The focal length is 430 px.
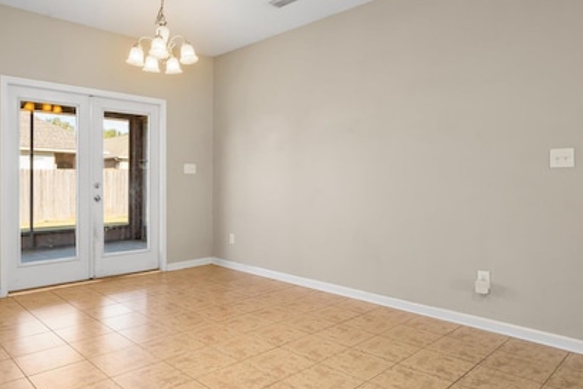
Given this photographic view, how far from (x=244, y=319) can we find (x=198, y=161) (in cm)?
277

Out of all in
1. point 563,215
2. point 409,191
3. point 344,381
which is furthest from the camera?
point 409,191

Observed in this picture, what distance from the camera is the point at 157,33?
11.2 feet

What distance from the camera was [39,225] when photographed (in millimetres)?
4416

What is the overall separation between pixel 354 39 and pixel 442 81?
1.08m

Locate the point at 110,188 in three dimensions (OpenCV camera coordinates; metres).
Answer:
(-2.17, -0.07, 4.98)

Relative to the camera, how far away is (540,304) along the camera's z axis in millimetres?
3184

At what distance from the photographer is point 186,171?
18.5ft

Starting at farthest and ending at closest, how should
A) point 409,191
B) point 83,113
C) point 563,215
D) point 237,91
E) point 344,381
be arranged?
point 237,91 → point 83,113 → point 409,191 → point 563,215 → point 344,381

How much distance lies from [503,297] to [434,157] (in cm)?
121

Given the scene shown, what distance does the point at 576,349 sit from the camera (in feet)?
9.97

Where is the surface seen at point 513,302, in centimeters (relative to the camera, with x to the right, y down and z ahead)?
(165, 80, 330)

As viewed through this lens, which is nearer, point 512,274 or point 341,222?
point 512,274

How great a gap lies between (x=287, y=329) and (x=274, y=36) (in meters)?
3.41

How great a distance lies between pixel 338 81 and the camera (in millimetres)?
4405

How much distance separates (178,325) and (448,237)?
7.65 feet

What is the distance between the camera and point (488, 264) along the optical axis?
11.2 ft

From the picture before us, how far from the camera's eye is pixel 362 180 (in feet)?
13.8

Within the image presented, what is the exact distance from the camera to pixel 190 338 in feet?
10.4

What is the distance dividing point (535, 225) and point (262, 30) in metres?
3.43

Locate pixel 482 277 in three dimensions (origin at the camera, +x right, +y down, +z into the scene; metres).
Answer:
(1.48, 0.64, 3.43)

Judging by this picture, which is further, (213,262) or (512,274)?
(213,262)

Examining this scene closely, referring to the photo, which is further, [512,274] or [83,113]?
[83,113]
